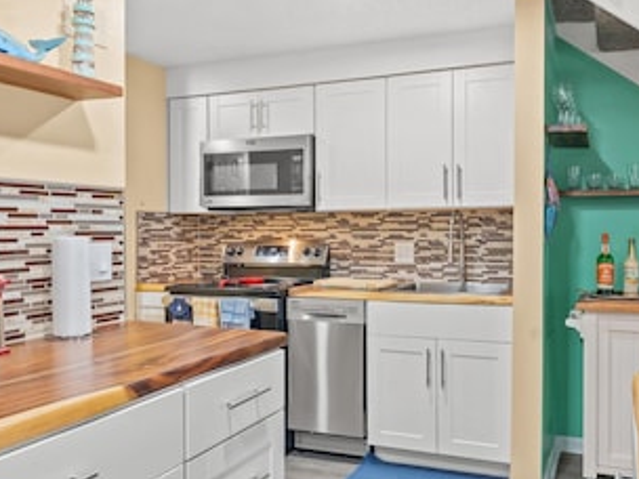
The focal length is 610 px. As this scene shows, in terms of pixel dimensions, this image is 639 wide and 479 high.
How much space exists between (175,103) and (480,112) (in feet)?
6.54

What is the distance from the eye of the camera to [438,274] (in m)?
3.56

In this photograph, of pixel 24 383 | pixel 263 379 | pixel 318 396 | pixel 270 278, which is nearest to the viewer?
pixel 24 383

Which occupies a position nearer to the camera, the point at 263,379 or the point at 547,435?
the point at 263,379

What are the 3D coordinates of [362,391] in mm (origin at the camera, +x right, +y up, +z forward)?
(238, -803, 3215)

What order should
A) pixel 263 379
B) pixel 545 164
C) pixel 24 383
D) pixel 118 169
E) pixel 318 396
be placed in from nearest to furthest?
pixel 24 383 → pixel 263 379 → pixel 118 169 → pixel 545 164 → pixel 318 396

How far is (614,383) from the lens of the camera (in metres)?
2.62

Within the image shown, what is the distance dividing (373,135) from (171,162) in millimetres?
1406

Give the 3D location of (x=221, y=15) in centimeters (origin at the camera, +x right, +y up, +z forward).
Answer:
(-47, 110, 299)

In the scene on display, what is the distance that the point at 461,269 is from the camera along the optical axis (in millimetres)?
3484

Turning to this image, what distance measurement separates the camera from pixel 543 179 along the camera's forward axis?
2.67m

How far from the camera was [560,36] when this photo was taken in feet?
10.6

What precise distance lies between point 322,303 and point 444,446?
96cm

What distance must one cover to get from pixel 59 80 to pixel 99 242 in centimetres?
55

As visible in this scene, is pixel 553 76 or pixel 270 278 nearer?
pixel 553 76

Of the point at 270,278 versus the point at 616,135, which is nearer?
the point at 616,135

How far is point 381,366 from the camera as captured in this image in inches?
125

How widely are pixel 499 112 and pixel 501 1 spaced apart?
1.85ft

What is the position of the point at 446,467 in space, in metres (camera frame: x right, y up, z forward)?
(0.66, -1.16, 3.09)

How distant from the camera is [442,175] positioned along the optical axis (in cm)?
322

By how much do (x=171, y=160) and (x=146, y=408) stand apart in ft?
9.47

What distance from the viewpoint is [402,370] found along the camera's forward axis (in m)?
3.11

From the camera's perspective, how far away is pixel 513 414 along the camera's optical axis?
2.76m
